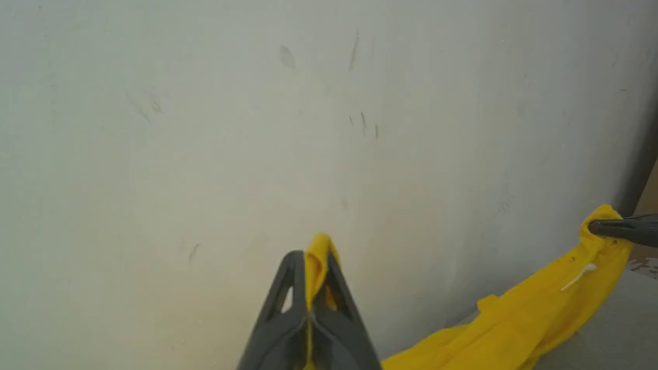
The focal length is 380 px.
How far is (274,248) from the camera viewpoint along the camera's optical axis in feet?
1.081

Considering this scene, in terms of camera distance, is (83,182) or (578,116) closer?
(83,182)

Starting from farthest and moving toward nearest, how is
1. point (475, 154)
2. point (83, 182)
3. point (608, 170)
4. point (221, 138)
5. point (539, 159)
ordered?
point (608, 170), point (539, 159), point (475, 154), point (221, 138), point (83, 182)

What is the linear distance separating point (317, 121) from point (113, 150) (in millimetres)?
149

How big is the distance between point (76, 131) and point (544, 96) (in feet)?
1.660

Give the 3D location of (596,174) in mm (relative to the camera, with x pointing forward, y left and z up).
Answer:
(664, -460, 17)

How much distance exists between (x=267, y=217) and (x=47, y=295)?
0.517ft

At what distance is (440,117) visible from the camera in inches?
15.58

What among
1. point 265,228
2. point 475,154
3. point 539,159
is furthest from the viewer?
point 539,159

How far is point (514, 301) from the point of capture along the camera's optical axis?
1.081 ft

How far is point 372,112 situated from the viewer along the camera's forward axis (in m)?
0.341

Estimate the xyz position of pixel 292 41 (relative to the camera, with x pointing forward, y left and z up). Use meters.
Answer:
(0.277, 0.026, 0.101)

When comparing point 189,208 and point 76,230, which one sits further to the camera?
point 189,208

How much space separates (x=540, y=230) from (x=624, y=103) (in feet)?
0.851

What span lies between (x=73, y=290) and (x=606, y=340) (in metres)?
0.456

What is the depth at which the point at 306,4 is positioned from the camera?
0.274 metres

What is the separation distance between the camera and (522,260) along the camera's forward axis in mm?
610

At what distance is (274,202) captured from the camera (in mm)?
313

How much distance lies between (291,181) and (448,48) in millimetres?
198

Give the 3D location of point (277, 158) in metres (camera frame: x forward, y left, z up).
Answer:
(0.301, 0.041, 0.020)

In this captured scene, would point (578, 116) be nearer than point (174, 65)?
No

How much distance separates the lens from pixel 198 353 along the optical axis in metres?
0.321

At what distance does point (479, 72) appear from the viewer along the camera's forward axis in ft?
1.339
